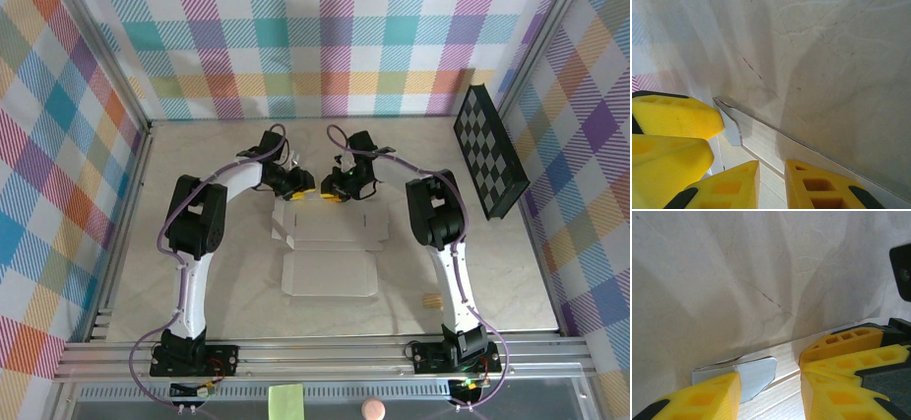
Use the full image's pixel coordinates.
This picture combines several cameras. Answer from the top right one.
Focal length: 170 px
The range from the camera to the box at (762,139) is 10 cm.
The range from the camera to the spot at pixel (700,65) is 14 cm.
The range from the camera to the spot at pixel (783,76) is 8 cm.
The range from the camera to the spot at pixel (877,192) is 6 cm.
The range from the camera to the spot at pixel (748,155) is 12 cm.
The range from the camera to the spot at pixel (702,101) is 16 cm.
